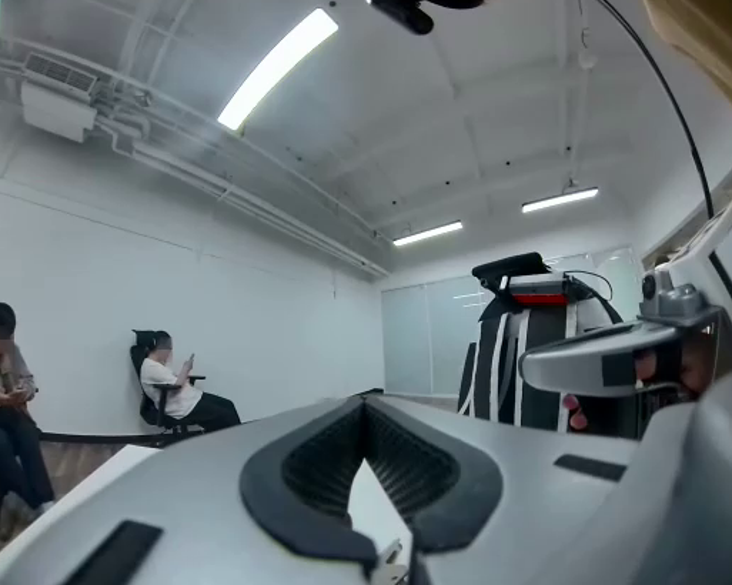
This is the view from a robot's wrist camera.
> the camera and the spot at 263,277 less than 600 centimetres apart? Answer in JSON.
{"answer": true}
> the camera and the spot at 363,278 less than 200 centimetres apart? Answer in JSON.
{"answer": false}
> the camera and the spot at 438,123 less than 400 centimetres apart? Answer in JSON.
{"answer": true}
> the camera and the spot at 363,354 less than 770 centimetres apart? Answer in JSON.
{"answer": true}
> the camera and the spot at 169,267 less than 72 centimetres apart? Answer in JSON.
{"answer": false}
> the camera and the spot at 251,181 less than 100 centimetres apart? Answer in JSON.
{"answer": false}
